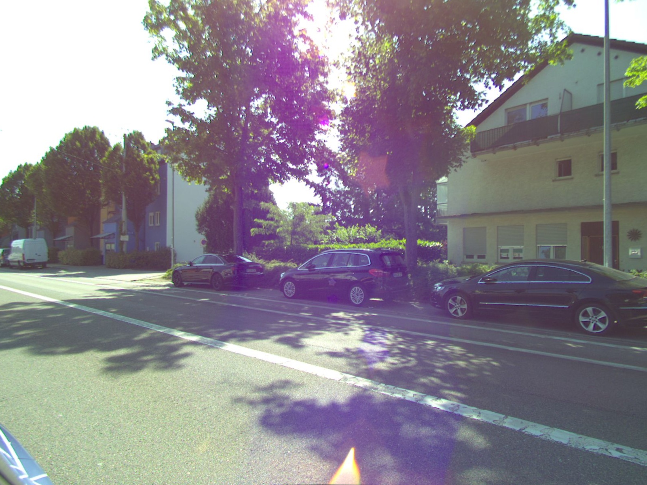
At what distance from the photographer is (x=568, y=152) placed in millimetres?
16919

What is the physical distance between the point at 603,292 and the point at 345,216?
29.4 meters

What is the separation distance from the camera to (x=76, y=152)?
38204 millimetres

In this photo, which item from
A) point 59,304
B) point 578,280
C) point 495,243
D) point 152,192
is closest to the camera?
point 578,280

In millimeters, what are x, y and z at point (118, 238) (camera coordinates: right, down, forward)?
(-16357, -344, 32317)

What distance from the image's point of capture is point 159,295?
14014 mm

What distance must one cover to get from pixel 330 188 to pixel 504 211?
20.5m

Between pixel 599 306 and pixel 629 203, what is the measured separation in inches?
363

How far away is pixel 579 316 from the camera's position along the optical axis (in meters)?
7.97

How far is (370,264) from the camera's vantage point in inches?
445

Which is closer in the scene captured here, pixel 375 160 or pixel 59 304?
pixel 59 304

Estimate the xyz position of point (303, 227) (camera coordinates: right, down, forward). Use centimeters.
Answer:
(-130, -94, 2569)

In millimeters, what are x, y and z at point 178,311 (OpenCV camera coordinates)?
(-3525, 1629, 9856)

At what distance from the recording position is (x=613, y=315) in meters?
7.44

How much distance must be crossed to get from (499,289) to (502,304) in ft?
1.17

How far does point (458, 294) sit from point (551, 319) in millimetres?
1965

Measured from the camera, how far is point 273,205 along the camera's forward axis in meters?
27.2

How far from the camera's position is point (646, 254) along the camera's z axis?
14.9 meters

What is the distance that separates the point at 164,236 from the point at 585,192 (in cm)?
3119

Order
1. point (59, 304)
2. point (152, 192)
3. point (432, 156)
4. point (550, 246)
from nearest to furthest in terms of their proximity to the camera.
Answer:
point (59, 304) < point (432, 156) < point (550, 246) < point (152, 192)

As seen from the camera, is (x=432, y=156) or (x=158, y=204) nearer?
(x=432, y=156)

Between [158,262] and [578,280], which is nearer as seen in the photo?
[578,280]

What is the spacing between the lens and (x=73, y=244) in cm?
4371
